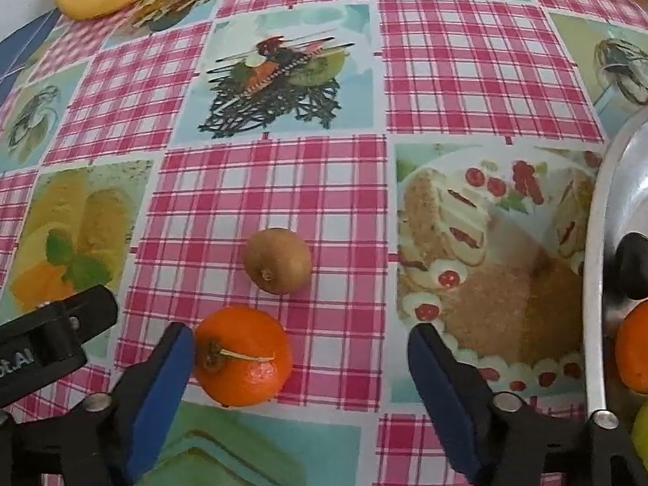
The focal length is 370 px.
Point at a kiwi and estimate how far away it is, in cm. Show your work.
Position in the image: (277, 260)
Edges: (242, 262), (311, 262)
Size in the image = 311 - 242 = 69 px
Real size ~ 2.7 cm
Depth = focal length * real size / size in the image = 370 * 2.7 / 69 = 14.5 cm
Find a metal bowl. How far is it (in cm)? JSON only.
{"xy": [596, 240], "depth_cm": 9.8}
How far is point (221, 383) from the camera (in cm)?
11.5
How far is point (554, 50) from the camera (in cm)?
17.2
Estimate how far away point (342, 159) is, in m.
0.171
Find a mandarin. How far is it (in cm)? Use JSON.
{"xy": [243, 355], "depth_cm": 11.4}
